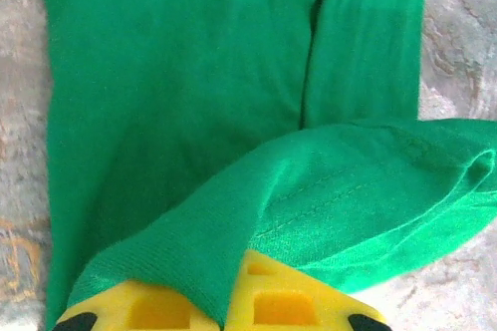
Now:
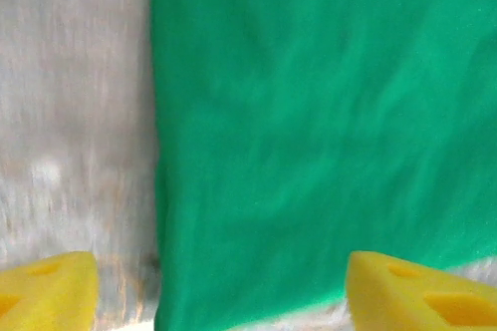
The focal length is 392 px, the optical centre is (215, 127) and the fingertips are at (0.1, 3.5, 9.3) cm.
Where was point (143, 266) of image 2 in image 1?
[38, 231]
